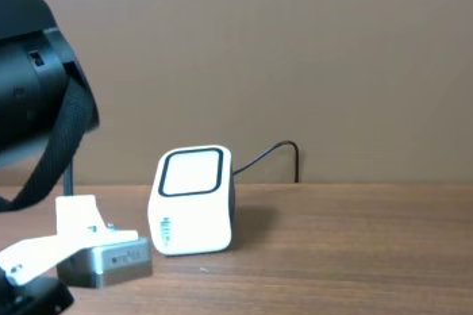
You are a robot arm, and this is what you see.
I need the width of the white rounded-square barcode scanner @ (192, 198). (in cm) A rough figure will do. 9
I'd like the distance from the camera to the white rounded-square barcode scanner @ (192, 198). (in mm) 483
